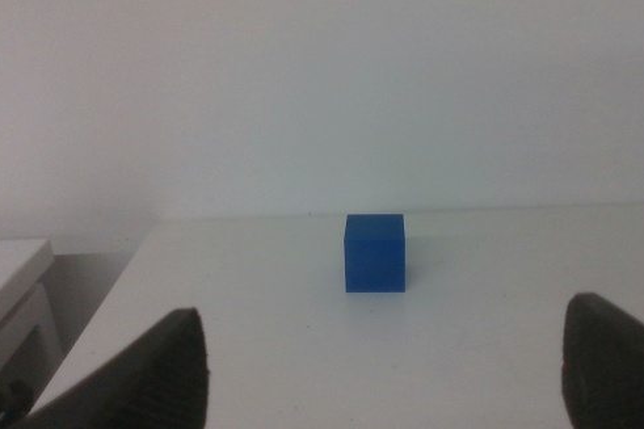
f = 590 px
distance from fingertips to the blue cube - 37 centimeters
